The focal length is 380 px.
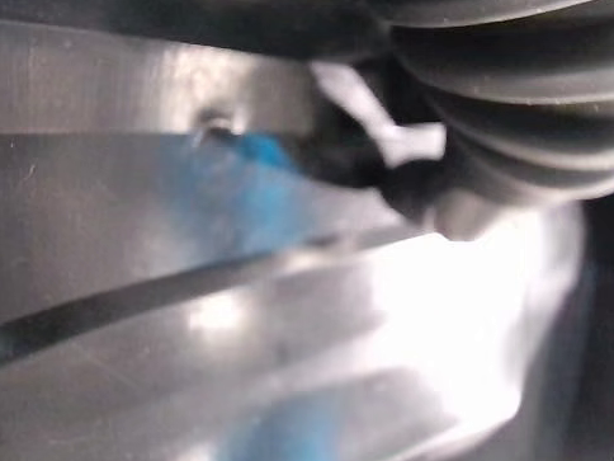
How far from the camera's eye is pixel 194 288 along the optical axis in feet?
0.31

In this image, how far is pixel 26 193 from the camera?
0.249ft

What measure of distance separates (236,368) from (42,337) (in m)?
0.05

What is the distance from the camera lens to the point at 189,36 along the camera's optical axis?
0.270 feet

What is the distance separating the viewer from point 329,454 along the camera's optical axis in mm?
118

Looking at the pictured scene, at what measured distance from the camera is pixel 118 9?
7.3 centimetres

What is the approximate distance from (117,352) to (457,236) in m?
0.08

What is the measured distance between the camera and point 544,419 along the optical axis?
0.16m

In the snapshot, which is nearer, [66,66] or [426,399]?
[66,66]

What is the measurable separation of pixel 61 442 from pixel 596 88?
0.12m

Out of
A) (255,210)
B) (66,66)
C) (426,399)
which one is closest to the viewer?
(66,66)

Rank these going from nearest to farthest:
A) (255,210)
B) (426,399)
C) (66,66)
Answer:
(66,66)
(255,210)
(426,399)

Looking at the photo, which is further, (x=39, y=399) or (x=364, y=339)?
(x=364, y=339)

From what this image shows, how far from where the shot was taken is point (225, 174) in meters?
0.10

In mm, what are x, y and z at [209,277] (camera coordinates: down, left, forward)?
(12, 25, 96)

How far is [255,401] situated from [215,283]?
0.04 meters

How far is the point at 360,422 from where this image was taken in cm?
12.2

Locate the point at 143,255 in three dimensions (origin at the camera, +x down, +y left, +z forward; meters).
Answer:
(0.006, 0.038, 0.088)

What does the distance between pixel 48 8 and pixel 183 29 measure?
0.083 feet

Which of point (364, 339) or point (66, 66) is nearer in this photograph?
point (66, 66)

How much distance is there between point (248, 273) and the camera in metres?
0.10

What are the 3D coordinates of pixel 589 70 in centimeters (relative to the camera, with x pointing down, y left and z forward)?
(-1.9, -3.3, 4.6)

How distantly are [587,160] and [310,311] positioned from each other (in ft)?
0.24
